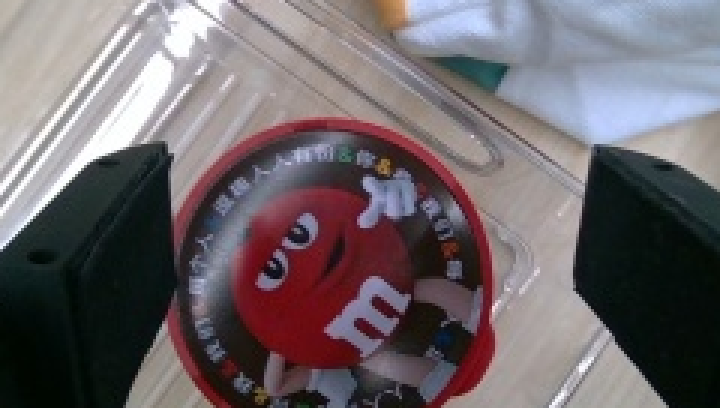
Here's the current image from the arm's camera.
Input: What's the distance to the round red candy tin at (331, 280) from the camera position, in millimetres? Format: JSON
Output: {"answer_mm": 124}
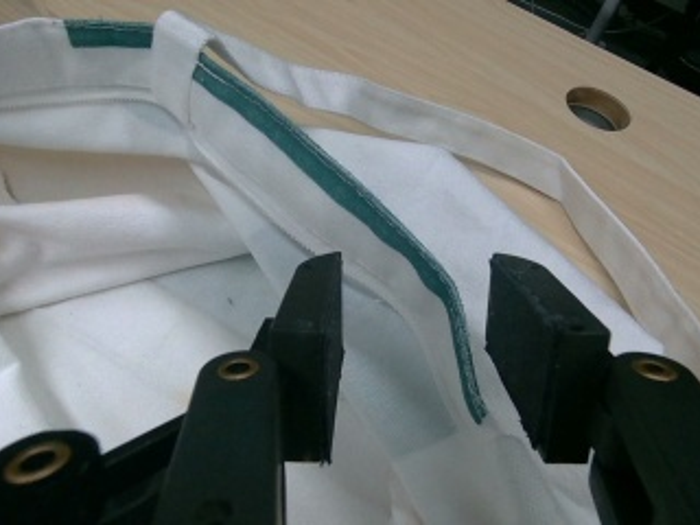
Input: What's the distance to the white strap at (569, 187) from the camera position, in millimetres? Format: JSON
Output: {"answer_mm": 273}
